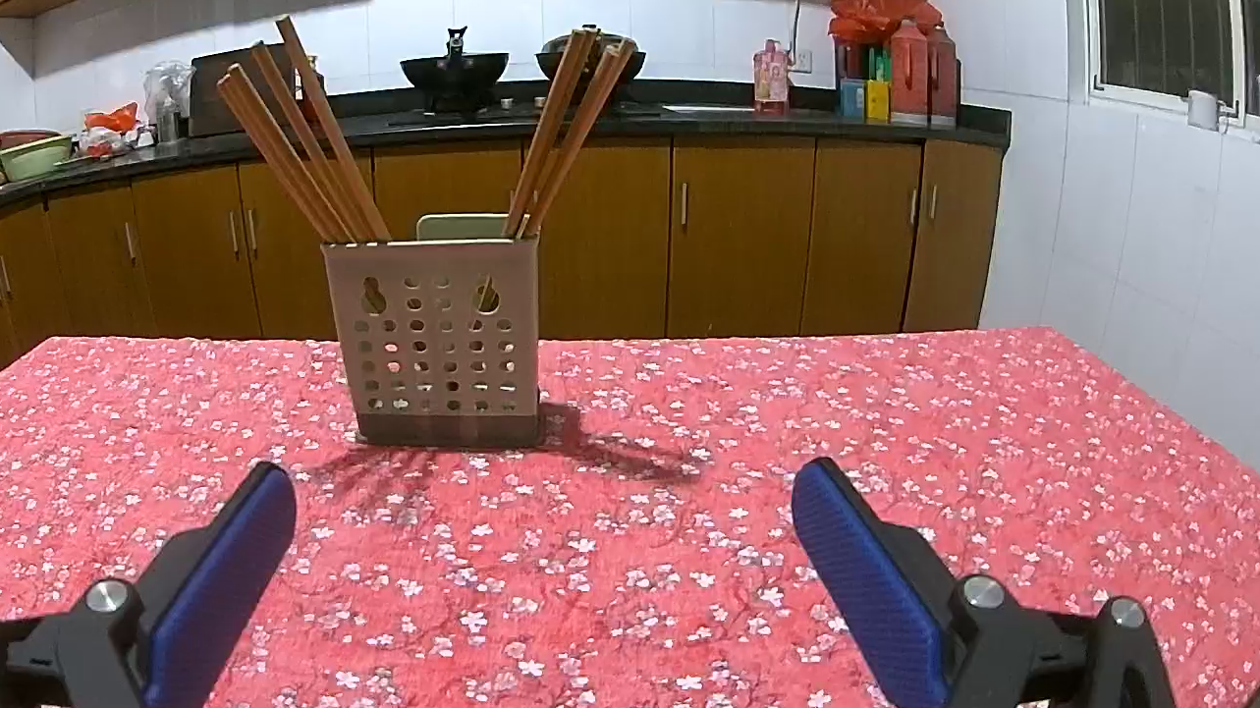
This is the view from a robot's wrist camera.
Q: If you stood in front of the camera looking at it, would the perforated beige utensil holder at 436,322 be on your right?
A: yes
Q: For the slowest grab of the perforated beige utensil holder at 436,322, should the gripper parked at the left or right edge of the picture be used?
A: right
